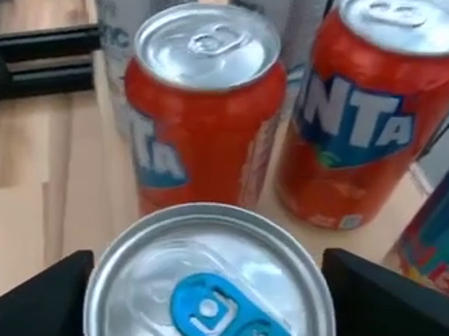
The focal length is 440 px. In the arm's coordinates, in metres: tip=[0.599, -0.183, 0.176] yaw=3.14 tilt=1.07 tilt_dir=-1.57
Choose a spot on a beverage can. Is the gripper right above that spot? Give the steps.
Beverage can: at (209, 309)
Where the gripper would land: (213, 263)
Gap right in the image ≈ -0.003 m
Gap up in the image ≈ -0.017 m
Image right, in the arm's axes = (cos(yaw), sin(yaw)) = (cos(3.14), sin(3.14)) = (-1.000, 0.002)
Image up, in the arm's axes = (-sin(yaw), cos(yaw)) = (-0.002, -1.000)
Move = gap right · image right + gap up · image up = -0.003 · (-1.000, 0.002) + (-0.017) · (-0.002, -1.000) = (0.003, 0.017) m
Goal = tip + move = (0.599, -0.183) + (0.003, 0.017) = (0.602, -0.166) m
Distance to move = √(0.003² + 0.017²) = 0.017 m
Lined up (within 0.02 m)? 0.017 < 0.02, so yes
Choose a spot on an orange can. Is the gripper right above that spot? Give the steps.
Orange can: at (383, 80)
Where the gripper would land: (213, 263)
Gap right in the image ≈ 0.071 m
Gap up in the image ≈ 0.084 m
Image right, in the arm's axes = (cos(yaw), sin(yaw)) = (cos(3.14), sin(3.14)) = (-1.000, 0.002)
Image up, in the arm's axes = (-sin(yaw), cos(yaw)) = (-0.002, -1.000)
Move = gap right · image right + gap up · image up = 0.071 · (-1.000, 0.002) + 0.084 · (-0.002, -1.000) = (-0.071, -0.084) m
Goal = tip + move = (0.599, -0.183) + (-0.071, -0.084) = (0.528, -0.267) m
Distance to move = √((-0.071)² + (-0.084)²) = 0.110 m
Lined up (within 0.02 m)? 0.110 ≥ 0.02, so no
